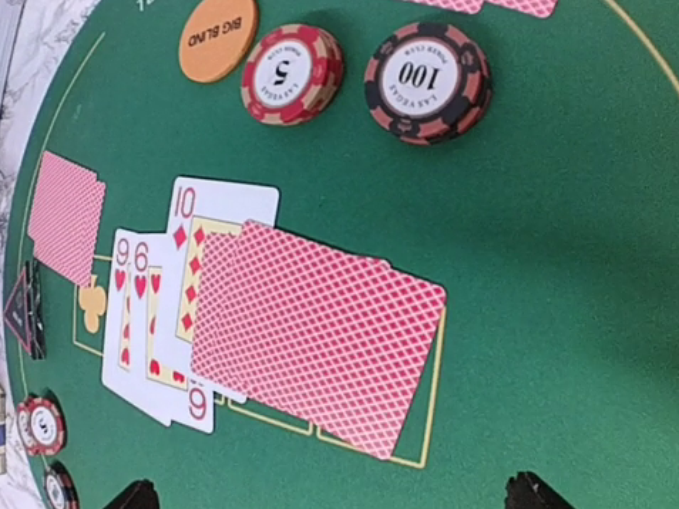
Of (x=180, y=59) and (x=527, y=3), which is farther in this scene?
(x=180, y=59)

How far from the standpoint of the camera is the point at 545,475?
13.0cm

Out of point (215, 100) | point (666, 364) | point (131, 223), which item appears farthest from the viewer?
point (131, 223)

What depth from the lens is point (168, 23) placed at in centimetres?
23.4

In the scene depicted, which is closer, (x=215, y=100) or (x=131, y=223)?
(x=215, y=100)

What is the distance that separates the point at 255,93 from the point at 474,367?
0.126 m

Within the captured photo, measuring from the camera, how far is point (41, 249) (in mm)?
295

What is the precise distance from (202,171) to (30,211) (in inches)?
7.61

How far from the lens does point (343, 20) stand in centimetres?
17.5

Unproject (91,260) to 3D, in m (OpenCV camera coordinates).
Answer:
(-0.142, 0.003, 0.257)

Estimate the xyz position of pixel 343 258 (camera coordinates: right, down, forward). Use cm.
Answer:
(0.1, 0.1, 17.0)

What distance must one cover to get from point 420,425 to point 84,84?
0.932 feet

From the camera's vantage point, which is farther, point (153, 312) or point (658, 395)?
point (153, 312)

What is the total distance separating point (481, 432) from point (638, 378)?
0.051 metres

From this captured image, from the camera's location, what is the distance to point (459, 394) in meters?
0.147

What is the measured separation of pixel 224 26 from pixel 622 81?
6.60 inches

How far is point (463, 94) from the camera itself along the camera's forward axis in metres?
0.140

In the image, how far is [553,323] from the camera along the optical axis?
0.436 ft

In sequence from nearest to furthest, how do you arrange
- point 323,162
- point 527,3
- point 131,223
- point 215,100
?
point 527,3, point 323,162, point 215,100, point 131,223

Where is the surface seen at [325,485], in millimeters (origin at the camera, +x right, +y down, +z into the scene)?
(-5, 87, 170)

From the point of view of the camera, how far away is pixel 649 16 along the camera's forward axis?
0.387 ft

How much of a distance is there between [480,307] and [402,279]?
0.028 meters

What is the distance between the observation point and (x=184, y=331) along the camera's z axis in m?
0.212
